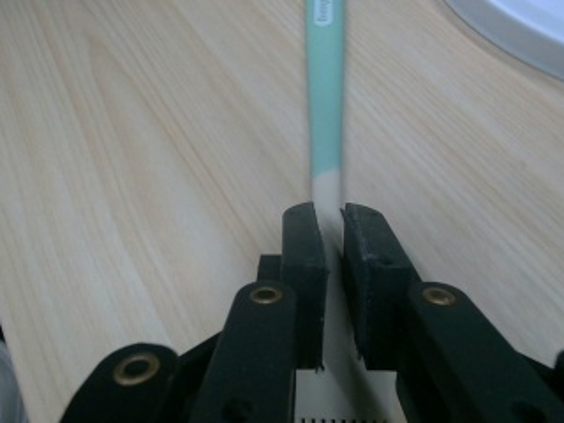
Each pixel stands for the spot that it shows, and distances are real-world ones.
The spot at (374, 312) lies at a distance from the spot at (117, 90) of about 0.134 metres.
Between the spot at (374, 312) and the spot at (104, 335), the one more in the foreground is the spot at (374, 312).
Comparing the spot at (32, 187) with the spot at (16, 59), the nearer to the camera is the spot at (32, 187).
From the lens, the spot at (459, 16) is about 0.146 metres away.
In camera coordinates, the spot at (205, 92) has a depth of 0.147 metres.
The estimated distance from the spot at (16, 59) to the spot at (459, 16) is 0.185 metres.
The spot at (117, 90) sits 0.153 metres from the camera.
